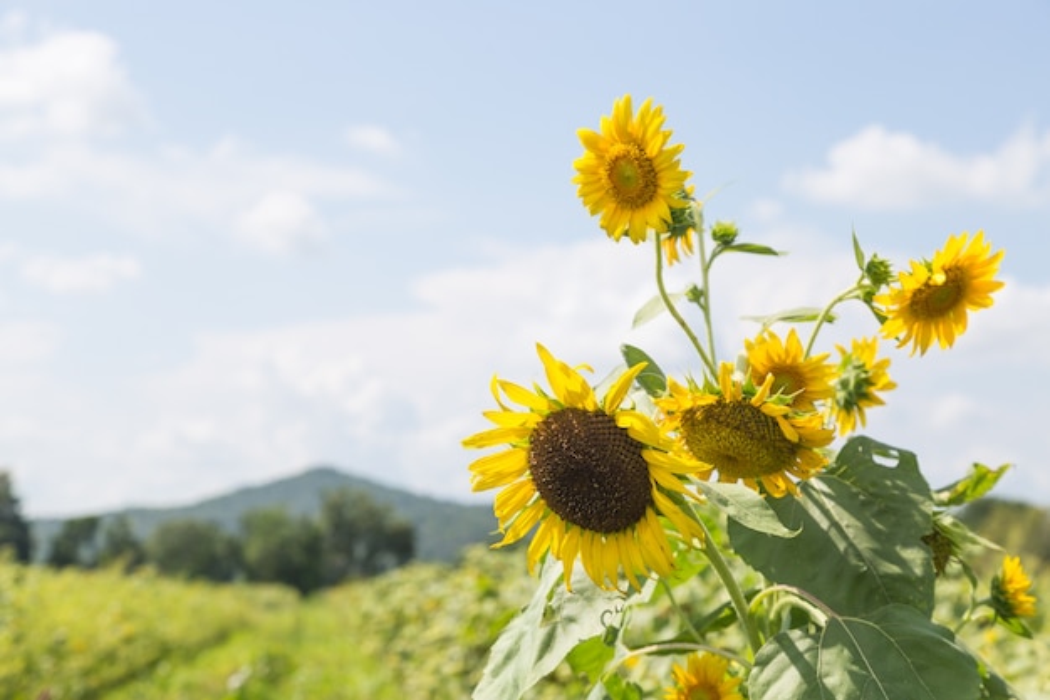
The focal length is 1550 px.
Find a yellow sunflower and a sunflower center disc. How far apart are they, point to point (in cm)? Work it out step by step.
Yellow sunflower: at (582, 477), depth ≈ 91.2 cm
Sunflower center disc: at (589, 470), depth ≈ 91.0 cm
Gap across the image ≈ 0.6 cm
Depth gap = 91.2 - 91.0 = 0.2 cm
Total distance = √(gap across the image² + depth gap²) = √(0.6² + 0.2²) = 0.6 cm
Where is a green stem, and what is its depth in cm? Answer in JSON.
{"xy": [706, 289], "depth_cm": 102.8}
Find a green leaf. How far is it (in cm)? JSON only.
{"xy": [852, 532], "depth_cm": 97.2}
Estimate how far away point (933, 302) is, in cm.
104.2
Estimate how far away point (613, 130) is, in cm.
102.0
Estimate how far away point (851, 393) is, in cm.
107.7
